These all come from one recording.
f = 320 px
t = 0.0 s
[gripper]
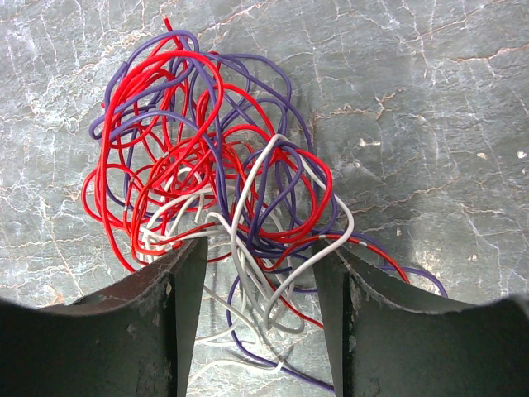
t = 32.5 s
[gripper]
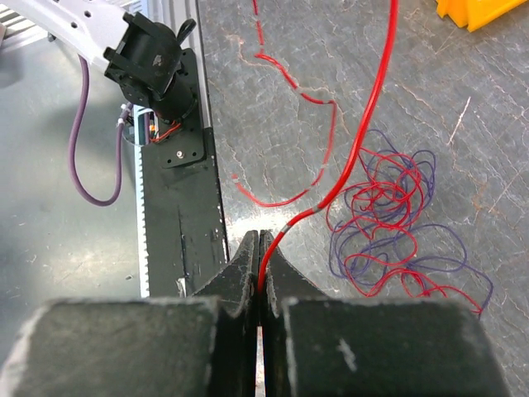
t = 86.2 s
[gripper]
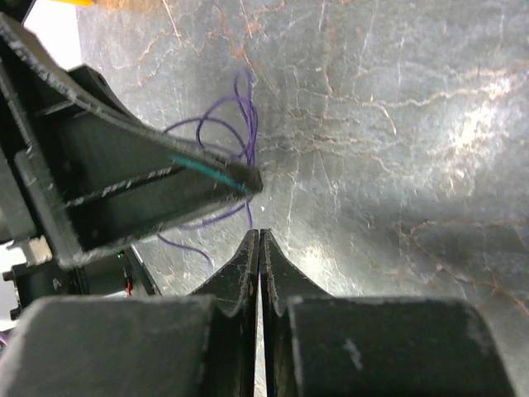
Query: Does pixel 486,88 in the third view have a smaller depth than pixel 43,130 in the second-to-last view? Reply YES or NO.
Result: YES.
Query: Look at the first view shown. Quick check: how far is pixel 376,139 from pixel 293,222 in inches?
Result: Around 2.1 in.
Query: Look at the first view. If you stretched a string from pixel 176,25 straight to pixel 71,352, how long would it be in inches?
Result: Around 6.9 in.
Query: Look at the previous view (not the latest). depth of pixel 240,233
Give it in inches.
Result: Around 16.6 in.
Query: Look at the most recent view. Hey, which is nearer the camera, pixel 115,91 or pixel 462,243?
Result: Pixel 462,243.
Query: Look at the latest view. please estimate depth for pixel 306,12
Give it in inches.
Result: Around 5.3 in.
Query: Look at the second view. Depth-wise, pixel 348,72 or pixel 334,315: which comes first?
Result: Pixel 334,315.
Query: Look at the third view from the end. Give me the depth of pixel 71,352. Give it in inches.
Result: Around 1.9 in.
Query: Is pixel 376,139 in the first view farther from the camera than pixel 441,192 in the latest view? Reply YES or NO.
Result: YES.
